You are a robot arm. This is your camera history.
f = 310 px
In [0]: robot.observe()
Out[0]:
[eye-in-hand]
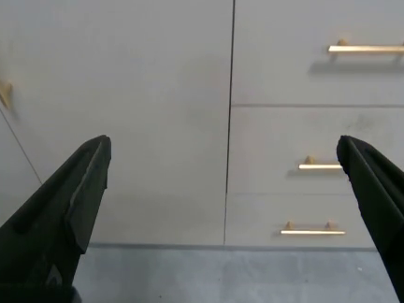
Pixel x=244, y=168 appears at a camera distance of 0.514 metres.
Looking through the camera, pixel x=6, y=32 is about 0.372 metres away.
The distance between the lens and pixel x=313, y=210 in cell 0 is 0.585 metres.
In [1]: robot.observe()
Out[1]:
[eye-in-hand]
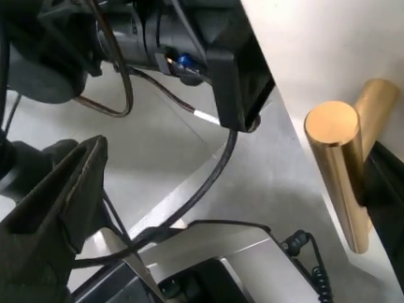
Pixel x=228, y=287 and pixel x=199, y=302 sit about 0.067 metres from each other.
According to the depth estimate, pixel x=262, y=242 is 0.644 metres from the camera.
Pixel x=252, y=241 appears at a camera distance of 0.646 metres.
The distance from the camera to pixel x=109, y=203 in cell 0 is 0.598 metres.
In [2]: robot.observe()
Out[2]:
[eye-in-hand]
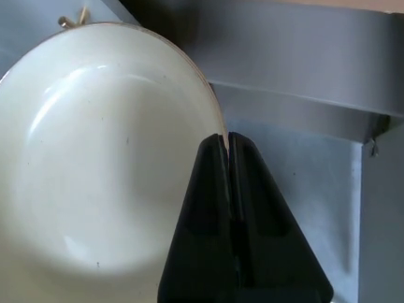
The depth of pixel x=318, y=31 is 0.501 metres.
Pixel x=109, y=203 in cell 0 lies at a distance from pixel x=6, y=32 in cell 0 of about 0.341 metres.
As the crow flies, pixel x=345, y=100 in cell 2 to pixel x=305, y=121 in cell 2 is 0.281 metres.
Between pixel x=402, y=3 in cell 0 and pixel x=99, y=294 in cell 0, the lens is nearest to pixel x=402, y=3 in cell 0.
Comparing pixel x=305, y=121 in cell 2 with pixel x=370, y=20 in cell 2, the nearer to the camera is pixel x=370, y=20 in cell 2.
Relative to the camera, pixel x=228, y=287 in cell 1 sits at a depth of 0.633 metres.
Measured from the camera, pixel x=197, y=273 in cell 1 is 0.638 metres away.
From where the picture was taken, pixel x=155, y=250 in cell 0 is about 0.782 metres away.
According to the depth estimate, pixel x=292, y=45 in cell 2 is 0.511 metres from the camera.
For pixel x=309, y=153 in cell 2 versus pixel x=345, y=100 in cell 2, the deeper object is pixel x=309, y=153 in cell 2.
